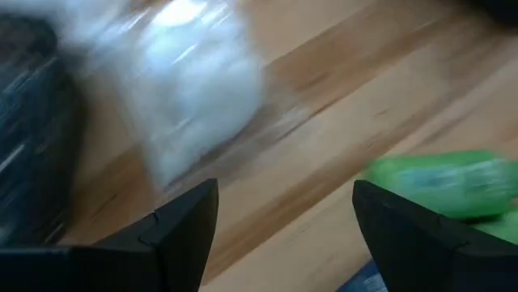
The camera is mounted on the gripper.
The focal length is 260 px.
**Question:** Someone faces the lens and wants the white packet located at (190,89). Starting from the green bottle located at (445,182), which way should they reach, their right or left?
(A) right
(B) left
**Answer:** (A) right

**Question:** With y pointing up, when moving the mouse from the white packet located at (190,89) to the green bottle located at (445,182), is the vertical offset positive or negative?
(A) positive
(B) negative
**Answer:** (B) negative

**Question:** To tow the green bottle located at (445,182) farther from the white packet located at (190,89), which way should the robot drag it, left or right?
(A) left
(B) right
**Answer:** (B) right

